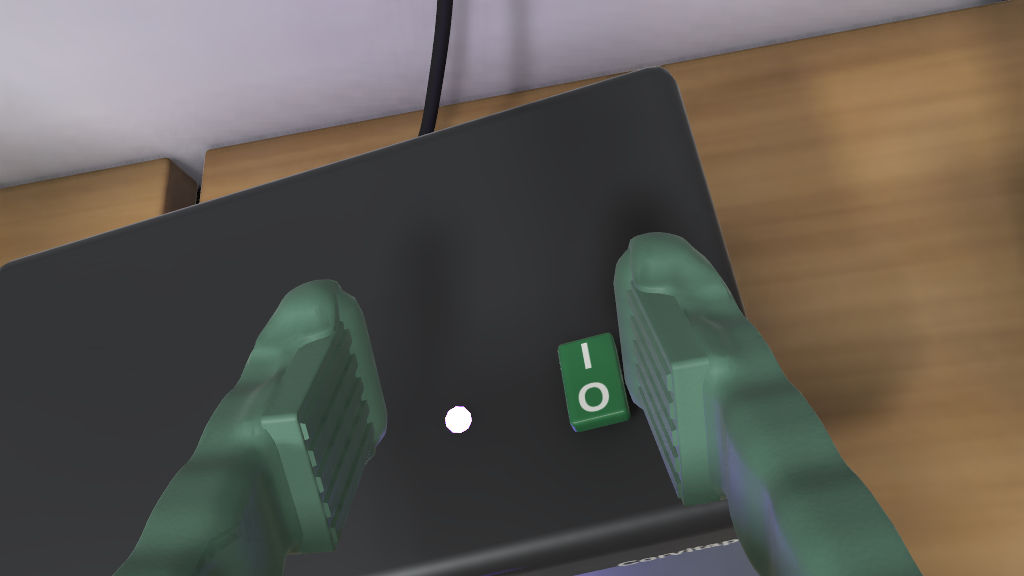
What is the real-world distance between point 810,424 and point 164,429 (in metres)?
0.231

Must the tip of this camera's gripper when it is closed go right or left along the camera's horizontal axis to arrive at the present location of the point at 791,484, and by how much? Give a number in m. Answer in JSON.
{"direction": "right", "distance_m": 0.035}

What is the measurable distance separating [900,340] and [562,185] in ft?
0.528

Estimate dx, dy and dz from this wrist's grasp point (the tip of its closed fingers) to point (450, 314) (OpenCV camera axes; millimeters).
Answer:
(-16, -2, 112)

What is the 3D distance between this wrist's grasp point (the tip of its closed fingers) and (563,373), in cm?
9.3

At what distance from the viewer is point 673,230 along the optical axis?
11.04 inches

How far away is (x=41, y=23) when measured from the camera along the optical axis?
0.412 metres

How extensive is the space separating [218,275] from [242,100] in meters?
0.175

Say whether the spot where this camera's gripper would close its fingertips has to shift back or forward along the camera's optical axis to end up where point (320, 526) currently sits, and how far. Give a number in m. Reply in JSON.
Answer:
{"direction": "back", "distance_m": 0.030}

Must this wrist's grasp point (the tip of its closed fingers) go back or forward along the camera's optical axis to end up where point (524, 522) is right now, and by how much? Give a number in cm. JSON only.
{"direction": "forward", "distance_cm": 8.2}

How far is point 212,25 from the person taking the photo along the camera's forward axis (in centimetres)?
41.6

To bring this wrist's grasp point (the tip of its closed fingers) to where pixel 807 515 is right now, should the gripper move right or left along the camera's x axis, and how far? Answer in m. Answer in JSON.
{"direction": "right", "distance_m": 0.035}

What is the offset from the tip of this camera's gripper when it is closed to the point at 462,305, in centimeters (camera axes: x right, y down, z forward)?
(-1.2, -0.5, 11.3)

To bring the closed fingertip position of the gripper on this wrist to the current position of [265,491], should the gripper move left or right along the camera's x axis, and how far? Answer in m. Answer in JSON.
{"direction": "left", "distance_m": 0.032}

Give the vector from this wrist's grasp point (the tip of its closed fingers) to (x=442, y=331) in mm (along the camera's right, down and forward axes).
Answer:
(-18, 3, 111)

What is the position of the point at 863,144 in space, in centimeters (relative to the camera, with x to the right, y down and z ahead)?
(14.7, -6.0, 40.6)

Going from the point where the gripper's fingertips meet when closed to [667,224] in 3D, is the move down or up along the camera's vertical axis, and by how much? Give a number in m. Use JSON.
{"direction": "up", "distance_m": 0.028}

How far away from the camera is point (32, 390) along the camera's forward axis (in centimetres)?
31.9

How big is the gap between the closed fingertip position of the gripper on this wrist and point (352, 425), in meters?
0.030

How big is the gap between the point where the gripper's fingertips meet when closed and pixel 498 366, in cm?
10.3
